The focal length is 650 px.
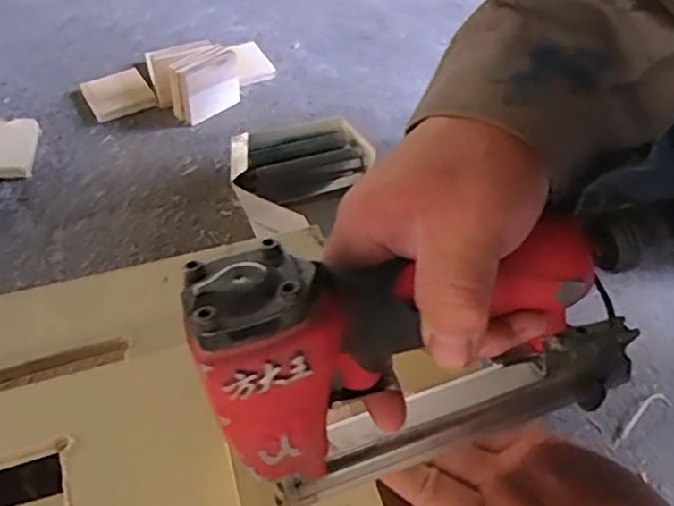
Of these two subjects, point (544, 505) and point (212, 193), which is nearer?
point (544, 505)

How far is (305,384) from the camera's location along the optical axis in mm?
256

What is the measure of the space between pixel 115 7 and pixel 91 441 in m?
0.724

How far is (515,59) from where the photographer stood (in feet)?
0.900

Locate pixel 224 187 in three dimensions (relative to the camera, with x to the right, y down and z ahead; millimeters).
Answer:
(-122, -72, 692)

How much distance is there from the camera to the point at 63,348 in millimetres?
446

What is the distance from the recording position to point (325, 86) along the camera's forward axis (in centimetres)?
82.4

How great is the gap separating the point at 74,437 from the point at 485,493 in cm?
23.2

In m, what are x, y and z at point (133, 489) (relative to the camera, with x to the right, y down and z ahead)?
(-0.114, 0.131, 0.370)

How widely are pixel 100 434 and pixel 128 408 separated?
21mm

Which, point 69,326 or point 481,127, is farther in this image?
point 69,326

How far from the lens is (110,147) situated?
2.376ft

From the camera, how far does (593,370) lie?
32.9 centimetres

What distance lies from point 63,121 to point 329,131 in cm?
33.3

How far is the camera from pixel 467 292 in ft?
0.814

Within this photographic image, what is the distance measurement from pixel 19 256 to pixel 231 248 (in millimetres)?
251

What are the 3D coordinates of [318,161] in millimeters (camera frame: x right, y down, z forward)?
(-19, -95, 662)

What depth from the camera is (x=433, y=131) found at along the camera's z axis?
27.9cm

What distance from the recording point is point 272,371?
24.4 centimetres

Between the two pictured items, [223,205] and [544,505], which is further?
[223,205]

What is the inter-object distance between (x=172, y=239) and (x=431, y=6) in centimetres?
59.7

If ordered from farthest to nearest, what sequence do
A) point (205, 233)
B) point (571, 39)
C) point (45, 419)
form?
point (205, 233)
point (45, 419)
point (571, 39)

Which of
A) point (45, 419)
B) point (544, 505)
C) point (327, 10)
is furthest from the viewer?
point (327, 10)
